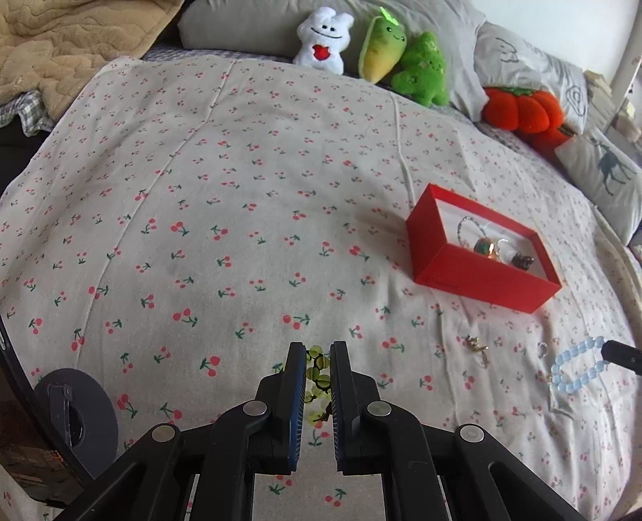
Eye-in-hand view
Q1. how about the surface at (286, 390), is it farther than 4 centimeters from the camera
A1. yes

Q2. Work out how far the surface at (207, 69) is from the surface at (299, 140).
A2. 25.5 centimeters

Q3. Length of the straight line joining the surface at (286, 390) and the surface at (462, 154)?
A3. 51.6 centimeters

Q4. What's the distance from my viewpoint to the surface at (270, 134)?
A4. 35.6 centimeters

